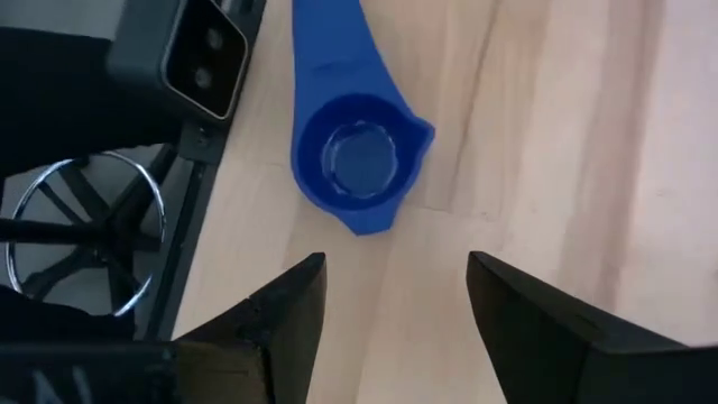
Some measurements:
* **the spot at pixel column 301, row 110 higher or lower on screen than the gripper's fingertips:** higher
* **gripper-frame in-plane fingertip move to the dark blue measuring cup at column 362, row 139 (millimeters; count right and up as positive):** (-10, 26)
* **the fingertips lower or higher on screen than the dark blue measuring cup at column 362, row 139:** lower
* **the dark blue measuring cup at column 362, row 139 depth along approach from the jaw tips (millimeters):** 68
